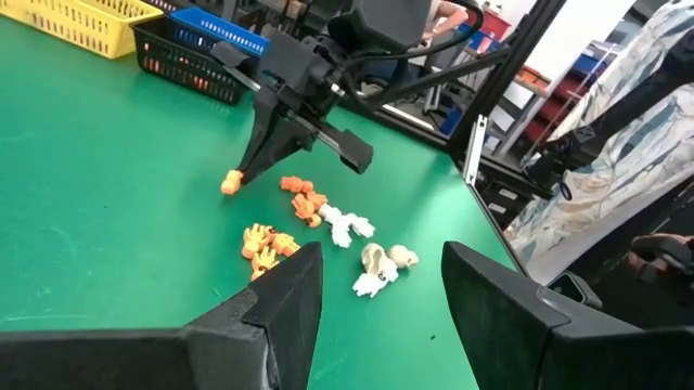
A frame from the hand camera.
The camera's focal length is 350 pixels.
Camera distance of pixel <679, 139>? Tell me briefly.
The camera is separated from pixel <679, 139> by 1.661 metres.
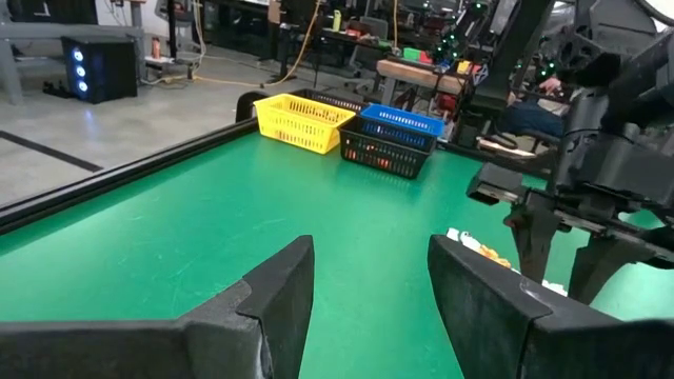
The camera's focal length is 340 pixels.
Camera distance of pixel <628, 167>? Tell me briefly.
The camera is separated from pixel <628, 167> by 0.242 metres.
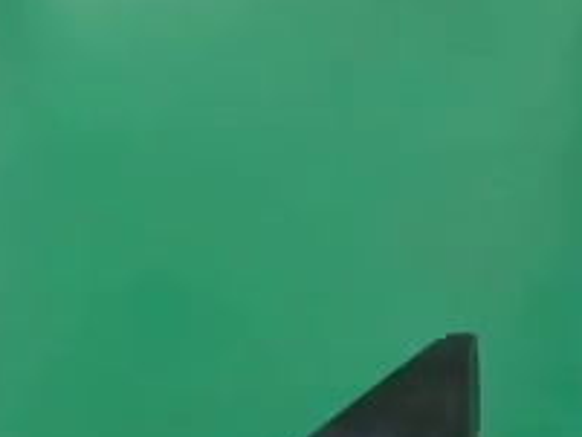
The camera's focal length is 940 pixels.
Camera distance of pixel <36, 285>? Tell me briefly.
The camera is separated from pixel <36, 285> by 0.257 metres.
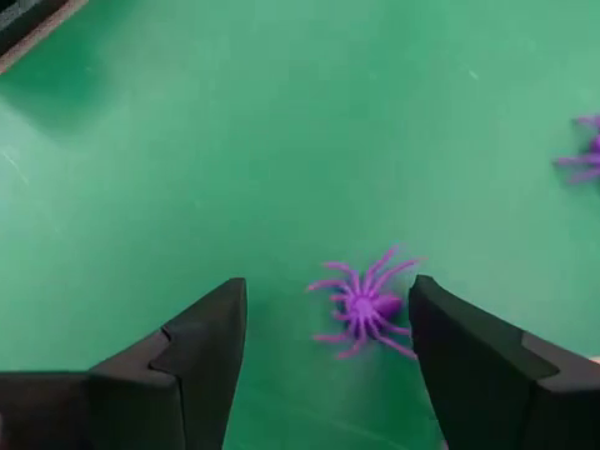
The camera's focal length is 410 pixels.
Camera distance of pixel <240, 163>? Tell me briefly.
The camera is separated from pixel <240, 163> by 0.131 metres.
